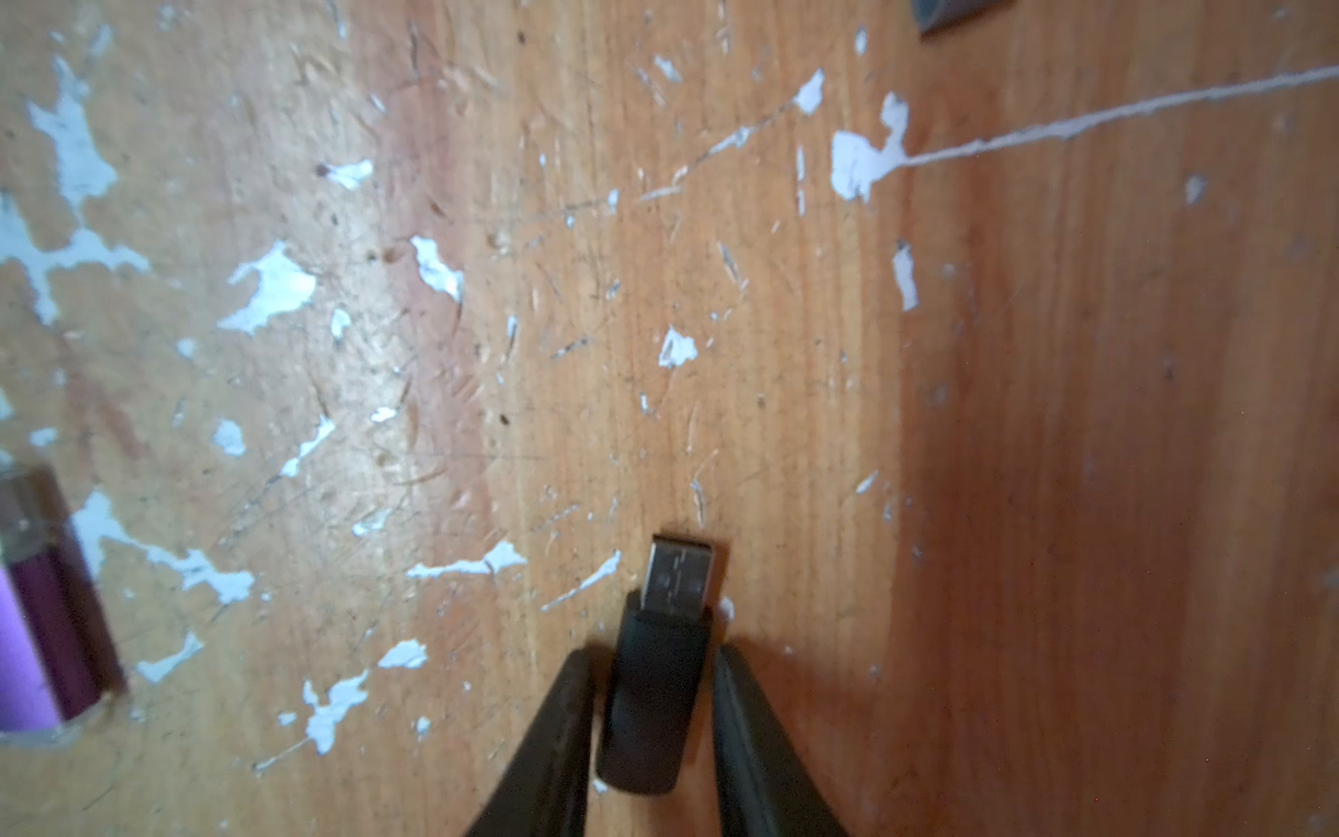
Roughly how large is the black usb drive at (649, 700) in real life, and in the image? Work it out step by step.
Physical size ~ 5.2 cm
Opposite edges: (630, 792), (684, 541)
Size in the image = sqrt((684 - 630)**2 + (792 - 541)**2) = 257 px
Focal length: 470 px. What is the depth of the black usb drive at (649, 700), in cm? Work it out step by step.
Depth = focal length * physical size / size in the image = 470 * 5.2 / 257 = 9.5 cm
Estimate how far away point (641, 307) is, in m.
0.085
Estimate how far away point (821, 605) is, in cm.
9.7
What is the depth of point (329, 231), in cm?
8.2
